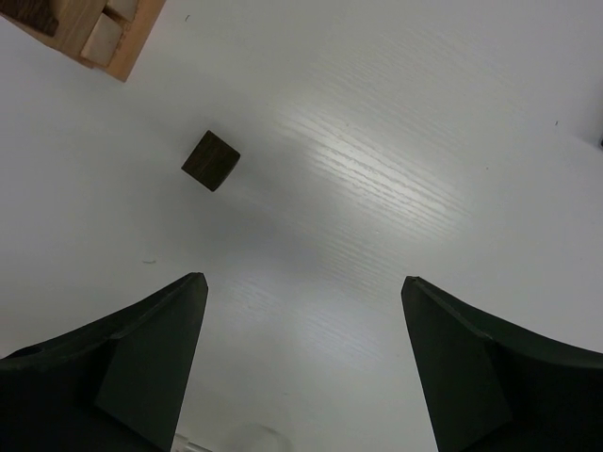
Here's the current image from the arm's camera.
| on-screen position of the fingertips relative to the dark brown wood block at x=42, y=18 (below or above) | below |
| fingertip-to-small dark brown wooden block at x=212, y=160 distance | 158 millimeters |
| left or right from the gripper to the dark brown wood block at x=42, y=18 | left |
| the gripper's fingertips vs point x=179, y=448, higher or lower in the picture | higher |
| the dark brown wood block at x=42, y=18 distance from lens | 188 millimeters |
